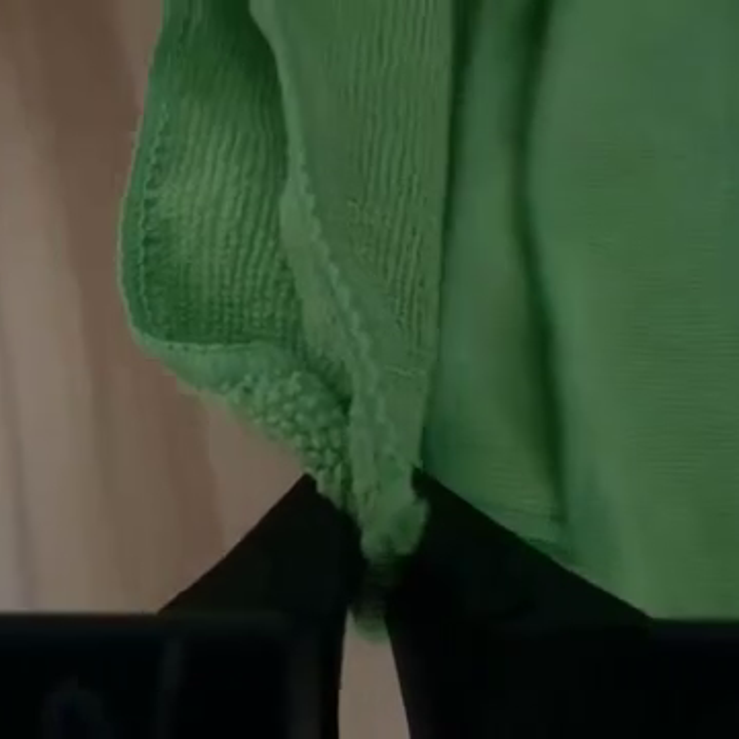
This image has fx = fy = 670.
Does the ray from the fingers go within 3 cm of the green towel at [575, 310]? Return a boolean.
False
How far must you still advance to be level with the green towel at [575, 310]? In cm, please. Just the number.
5.2
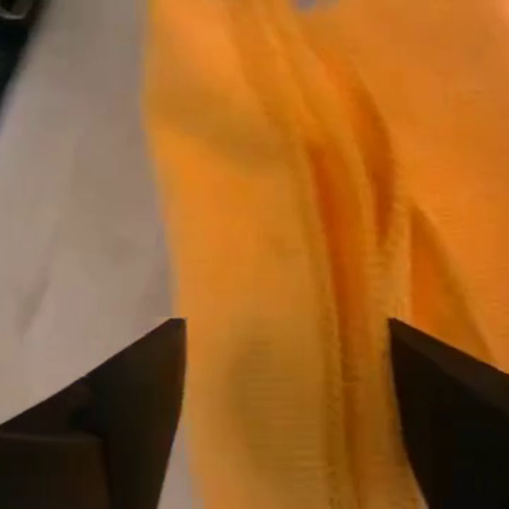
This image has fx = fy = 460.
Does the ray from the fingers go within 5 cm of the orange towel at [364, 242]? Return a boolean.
True
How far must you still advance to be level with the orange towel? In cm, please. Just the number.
2.8
